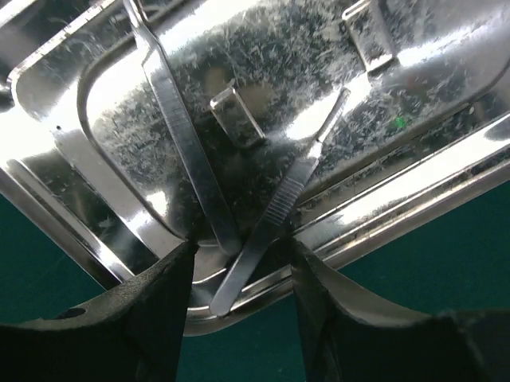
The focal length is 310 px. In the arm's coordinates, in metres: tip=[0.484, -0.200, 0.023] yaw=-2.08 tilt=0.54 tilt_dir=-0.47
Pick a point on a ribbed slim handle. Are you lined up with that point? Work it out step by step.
Ribbed slim handle: pixel (278, 208)
Spot straight below the gripper: (243, 244)
Offset right in the image ≈ 0.016 m
Offset up in the image ≈ 0.018 m
Image right, in the arm's axes = (cos(yaw), sin(yaw)) = (cos(-2.08), sin(-2.08)) = (-0.487, -0.873)
Image up, in the arm's axes = (-sin(yaw), cos(yaw)) = (0.873, -0.487)
Move = offset right * image right + offset up * image up = 0.016 * (-0.487, -0.873) + 0.018 * (0.873, -0.487) = (0.008, -0.023) m
New position = tip + move = (0.484, -0.200) + (0.008, -0.023) = (0.492, -0.223) m
Length of the move = sqrt(0.008^2 + (-0.023)^2) = 0.024 m
Lined up (within 0.02 m)? 0.024 >= 0.02, so no
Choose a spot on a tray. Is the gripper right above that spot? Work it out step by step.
Tray: pixel (414, 80)
Spot straight below the gripper: (243, 244)
Offset right in the image ≈ 0.071 m
Offset up in the image ≈ 0.075 m
Image right, in the arm's axes = (cos(yaw), sin(yaw)) = (cos(-2.08), sin(-2.08)) = (-0.487, -0.873)
Image up, in the arm's axes = (-sin(yaw), cos(yaw)) = (0.873, -0.487)
Move = offset right * image right + offset up * image up = 0.071 * (-0.487, -0.873) + 0.075 * (0.873, -0.487) = (0.031, -0.099) m
New position = tip + move = (0.484, -0.200) + (0.031, -0.099) = (0.515, -0.299) m
Length of the move = sqrt(0.031^2 + (-0.099)^2) = 0.104 m
Lined up (within 0.02 m)? 0.104 >= 0.02, so no
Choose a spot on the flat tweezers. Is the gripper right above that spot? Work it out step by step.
Flat tweezers: pixel (182, 132)
Spot straight below the gripper: (243, 244)
Offset right in the image ≈ -0.026 m
Offset up in the image ≈ 0.053 m
Image right, in the arm's axes = (cos(yaw), sin(yaw)) = (cos(-2.08), sin(-2.08)) = (-0.487, -0.873)
Image up, in the arm's axes = (-sin(yaw), cos(yaw)) = (0.873, -0.487)
Move = offset right * image right + offset up * image up = -0.026 * (-0.487, -0.873) + 0.053 * (0.873, -0.487) = (0.059, -0.003) m
New position = tip + move = (0.484, -0.200) + (0.059, -0.003) = (0.543, -0.203) m
Length of the move = sqrt(0.059^2 + (-0.003)^2) = 0.059 m
Lined up (within 0.02 m)? 0.059 >= 0.02, so no
